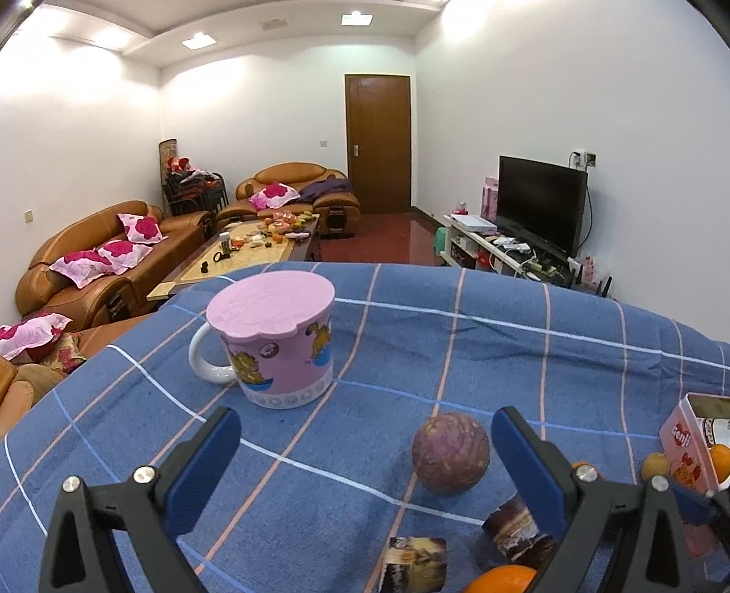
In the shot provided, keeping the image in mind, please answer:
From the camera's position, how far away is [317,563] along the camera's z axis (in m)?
0.115

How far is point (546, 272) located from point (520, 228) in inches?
20.21

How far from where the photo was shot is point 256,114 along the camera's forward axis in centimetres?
336.3

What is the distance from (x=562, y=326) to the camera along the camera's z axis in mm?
242

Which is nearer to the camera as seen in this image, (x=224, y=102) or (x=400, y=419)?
(x=400, y=419)

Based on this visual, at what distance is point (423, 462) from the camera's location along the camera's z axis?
0.484 feet

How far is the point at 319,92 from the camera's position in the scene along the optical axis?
11.104 feet

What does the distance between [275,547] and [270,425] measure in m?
0.100

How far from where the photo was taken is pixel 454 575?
10.7 cm

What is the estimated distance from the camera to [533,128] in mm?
1558

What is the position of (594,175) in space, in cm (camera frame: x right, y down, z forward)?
(116.7, -65.3, 114.6)

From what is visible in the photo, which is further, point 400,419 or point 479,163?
point 479,163

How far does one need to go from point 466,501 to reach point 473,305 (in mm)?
176

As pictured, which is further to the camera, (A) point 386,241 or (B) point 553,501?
(A) point 386,241

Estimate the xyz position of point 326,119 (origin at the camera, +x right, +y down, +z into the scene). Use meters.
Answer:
(-0.500, -2.378, 3.565)

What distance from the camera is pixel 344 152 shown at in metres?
3.790

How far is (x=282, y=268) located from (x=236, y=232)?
1.816 meters

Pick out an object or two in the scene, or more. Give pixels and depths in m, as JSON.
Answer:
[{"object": "purple round fruit", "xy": [451, 454], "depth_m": 0.141}]
